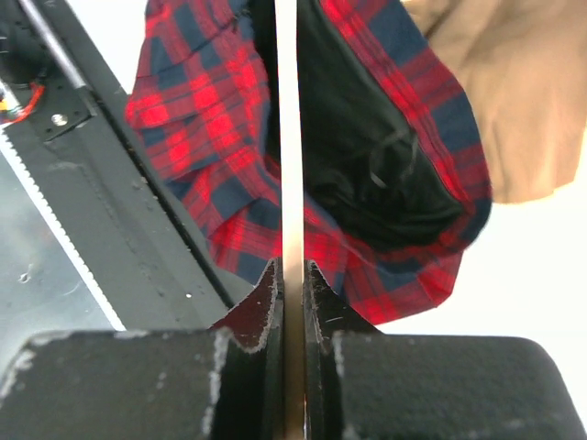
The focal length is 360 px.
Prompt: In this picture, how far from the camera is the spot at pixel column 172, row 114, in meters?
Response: Relative to the camera, the spot at pixel column 172, row 114 sits at a depth of 0.403 m.

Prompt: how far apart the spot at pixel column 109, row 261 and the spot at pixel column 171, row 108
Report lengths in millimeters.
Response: Measured in 3D, the distance from the spot at pixel column 109, row 261 to the spot at pixel column 171, row 108 is 205 mm.

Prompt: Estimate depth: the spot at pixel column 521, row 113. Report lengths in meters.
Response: Measured from the camera, the spot at pixel column 521, row 113 is 0.408 m away.

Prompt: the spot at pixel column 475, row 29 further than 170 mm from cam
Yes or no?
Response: yes

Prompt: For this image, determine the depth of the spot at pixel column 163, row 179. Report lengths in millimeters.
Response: The spot at pixel column 163, row 179 sits 444 mm from the camera.

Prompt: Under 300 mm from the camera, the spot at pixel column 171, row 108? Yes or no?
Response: no

